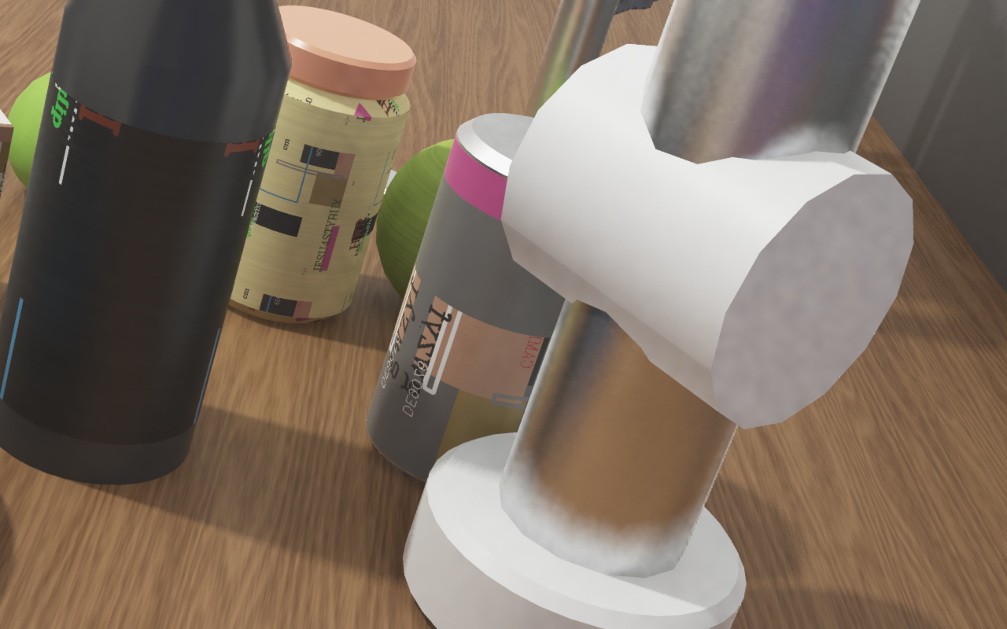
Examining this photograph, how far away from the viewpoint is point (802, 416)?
2.343ft

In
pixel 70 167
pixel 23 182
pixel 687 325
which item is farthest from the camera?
pixel 23 182

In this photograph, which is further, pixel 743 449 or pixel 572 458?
pixel 743 449

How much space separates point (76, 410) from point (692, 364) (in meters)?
0.190

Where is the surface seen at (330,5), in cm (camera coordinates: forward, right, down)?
(108.2, -11.6, -20.8)

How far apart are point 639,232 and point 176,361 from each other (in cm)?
15.4

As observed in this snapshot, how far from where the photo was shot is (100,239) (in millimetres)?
466

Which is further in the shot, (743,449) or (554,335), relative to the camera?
(743,449)

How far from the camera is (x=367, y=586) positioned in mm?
497

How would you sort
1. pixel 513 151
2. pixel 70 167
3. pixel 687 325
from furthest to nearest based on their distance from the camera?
pixel 513 151, pixel 70 167, pixel 687 325

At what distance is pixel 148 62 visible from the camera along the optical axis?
44.4 cm

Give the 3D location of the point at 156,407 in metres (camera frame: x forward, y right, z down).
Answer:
(0.497, -0.107, 0.029)

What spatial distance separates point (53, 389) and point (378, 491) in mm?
118

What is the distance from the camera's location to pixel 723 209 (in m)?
0.418

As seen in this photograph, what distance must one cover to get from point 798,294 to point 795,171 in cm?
3.4

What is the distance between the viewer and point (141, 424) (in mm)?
497

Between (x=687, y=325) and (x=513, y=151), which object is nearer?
(x=687, y=325)

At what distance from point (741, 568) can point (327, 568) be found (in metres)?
0.130

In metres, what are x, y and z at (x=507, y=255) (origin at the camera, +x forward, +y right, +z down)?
(0.520, 0.001, -0.019)

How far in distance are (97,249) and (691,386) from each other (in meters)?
0.175

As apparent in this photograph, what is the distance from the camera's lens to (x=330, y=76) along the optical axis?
1.946ft

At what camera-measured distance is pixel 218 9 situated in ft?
1.474

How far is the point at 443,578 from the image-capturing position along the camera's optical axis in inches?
18.84
